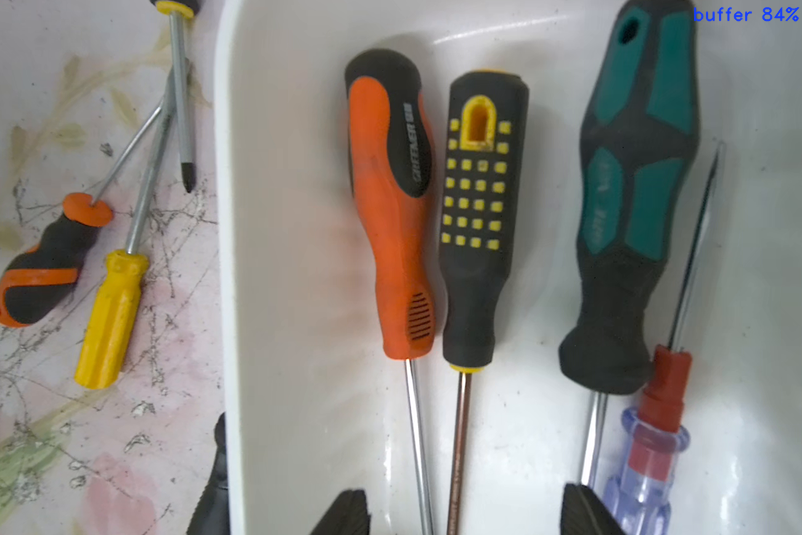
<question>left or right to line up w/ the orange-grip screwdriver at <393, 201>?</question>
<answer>Pretty sure it's left.</answer>
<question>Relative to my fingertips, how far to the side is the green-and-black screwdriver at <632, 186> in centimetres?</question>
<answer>About 4.8 cm to the right, I think.</answer>
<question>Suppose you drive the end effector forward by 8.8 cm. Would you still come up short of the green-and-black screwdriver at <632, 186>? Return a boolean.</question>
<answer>False</answer>
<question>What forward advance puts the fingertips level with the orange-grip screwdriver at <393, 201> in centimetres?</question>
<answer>7.2 cm ahead.</answer>
